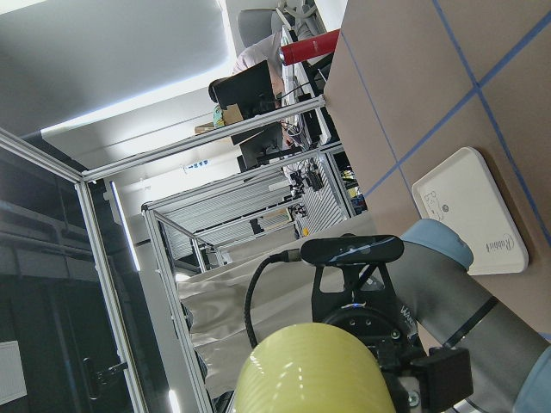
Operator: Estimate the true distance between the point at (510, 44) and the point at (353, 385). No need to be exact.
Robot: Looks like 50 centimetres.
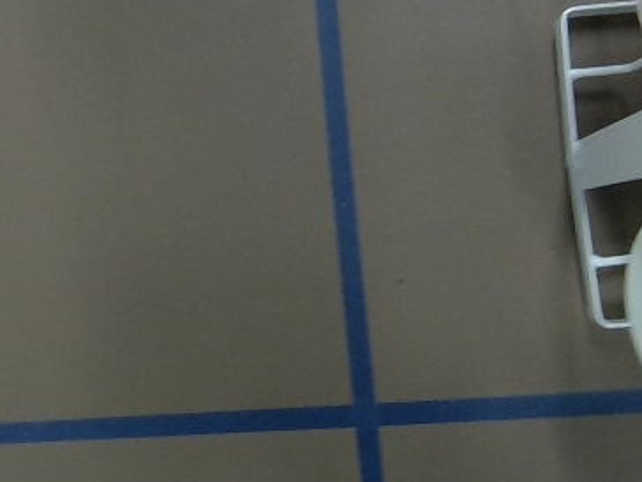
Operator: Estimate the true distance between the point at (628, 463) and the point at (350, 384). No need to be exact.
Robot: Looks like 12 centimetres.
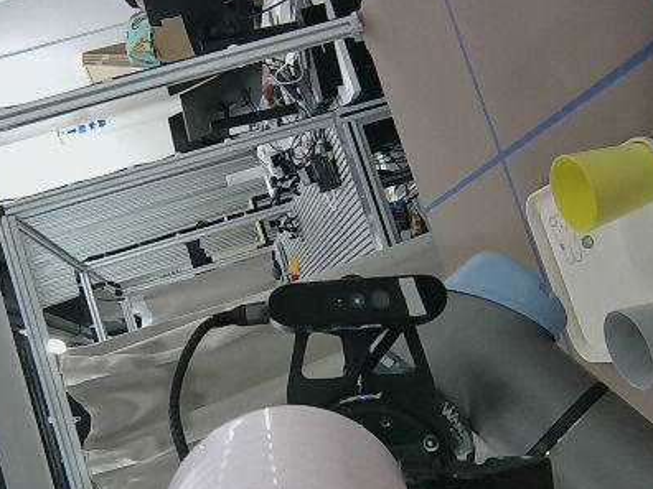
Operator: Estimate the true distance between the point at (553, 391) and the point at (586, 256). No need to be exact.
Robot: Looks like 45 centimetres.
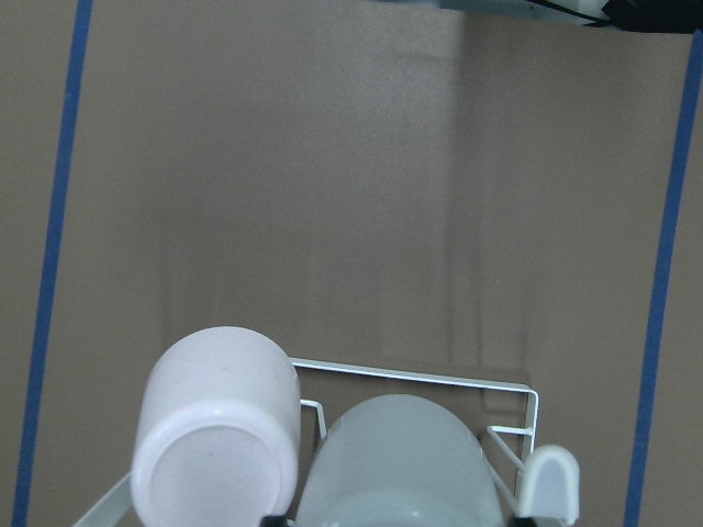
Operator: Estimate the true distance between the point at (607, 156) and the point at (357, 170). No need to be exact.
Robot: Looks like 16 centimetres.
